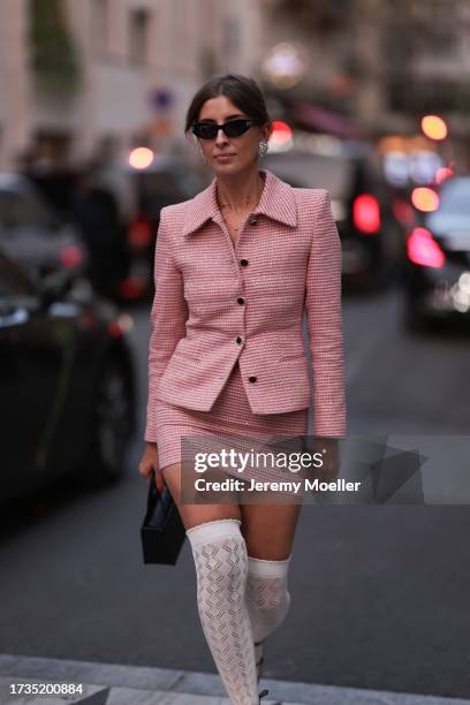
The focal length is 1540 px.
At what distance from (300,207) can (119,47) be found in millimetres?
31680

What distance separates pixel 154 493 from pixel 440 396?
724 centimetres

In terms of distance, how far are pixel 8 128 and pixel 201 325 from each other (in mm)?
24444

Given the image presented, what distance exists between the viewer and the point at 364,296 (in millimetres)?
19812

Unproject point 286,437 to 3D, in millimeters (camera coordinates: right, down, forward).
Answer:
(135, 223, 4051)

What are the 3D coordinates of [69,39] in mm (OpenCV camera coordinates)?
(-3264, -6176, 30344)

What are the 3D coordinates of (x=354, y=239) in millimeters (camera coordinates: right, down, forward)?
(1485, -1413, 19141)

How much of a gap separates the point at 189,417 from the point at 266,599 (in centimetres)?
55

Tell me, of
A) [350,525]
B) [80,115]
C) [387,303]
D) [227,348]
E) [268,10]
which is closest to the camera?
[227,348]

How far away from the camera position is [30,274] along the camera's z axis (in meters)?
7.67

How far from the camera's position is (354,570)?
6301 mm

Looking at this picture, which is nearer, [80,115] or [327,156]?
[327,156]

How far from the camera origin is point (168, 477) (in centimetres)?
399

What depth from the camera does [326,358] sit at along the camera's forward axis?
13.2 feet

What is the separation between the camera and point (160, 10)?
37625 mm

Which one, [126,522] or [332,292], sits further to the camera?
[126,522]

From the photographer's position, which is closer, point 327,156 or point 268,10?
point 327,156

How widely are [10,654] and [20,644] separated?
145mm

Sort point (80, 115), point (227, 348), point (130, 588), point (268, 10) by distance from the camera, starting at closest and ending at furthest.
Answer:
point (227, 348) < point (130, 588) < point (80, 115) < point (268, 10)

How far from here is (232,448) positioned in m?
3.99

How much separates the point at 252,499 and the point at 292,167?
54.9ft

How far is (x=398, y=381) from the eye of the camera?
39.4 feet

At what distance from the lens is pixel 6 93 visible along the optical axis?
27688 mm
